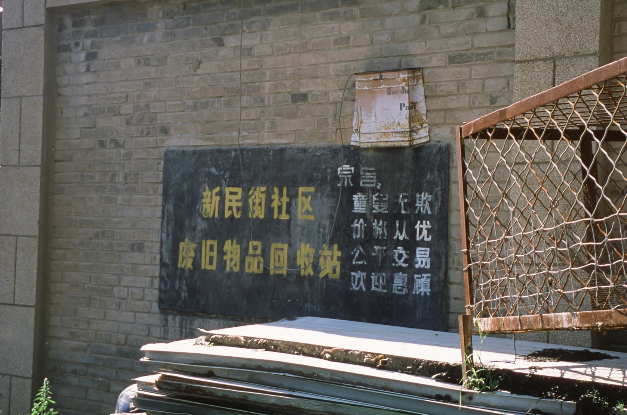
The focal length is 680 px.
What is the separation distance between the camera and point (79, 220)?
635cm

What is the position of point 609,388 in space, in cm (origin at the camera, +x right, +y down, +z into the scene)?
(97, 59, 215)

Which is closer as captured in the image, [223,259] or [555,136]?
[555,136]

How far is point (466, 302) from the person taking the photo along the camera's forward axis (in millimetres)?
2498

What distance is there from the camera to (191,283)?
560 cm

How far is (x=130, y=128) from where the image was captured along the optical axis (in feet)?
19.9

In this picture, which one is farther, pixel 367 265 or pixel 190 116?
pixel 190 116

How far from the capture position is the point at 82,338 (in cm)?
625

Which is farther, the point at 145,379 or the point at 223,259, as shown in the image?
the point at 223,259

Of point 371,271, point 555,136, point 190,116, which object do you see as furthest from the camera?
point 190,116

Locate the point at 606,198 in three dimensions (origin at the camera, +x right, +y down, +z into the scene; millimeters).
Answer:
(923, -29, 2080)

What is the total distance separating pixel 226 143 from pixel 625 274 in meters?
3.88

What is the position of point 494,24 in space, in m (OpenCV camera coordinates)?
(1.17, -1.19, 4.34)

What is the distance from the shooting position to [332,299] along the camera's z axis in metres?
4.88

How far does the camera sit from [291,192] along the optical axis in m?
5.16

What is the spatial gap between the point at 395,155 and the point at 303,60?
1.09 m

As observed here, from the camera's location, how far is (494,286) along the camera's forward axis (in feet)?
8.52

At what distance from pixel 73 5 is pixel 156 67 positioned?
115 cm

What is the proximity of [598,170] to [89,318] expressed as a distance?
14.9 feet

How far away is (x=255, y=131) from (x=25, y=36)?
9.00 feet

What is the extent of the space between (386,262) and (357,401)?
2.14 m

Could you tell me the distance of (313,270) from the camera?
16.4 feet

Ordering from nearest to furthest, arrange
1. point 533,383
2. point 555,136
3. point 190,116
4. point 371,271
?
point 533,383 < point 555,136 < point 371,271 < point 190,116
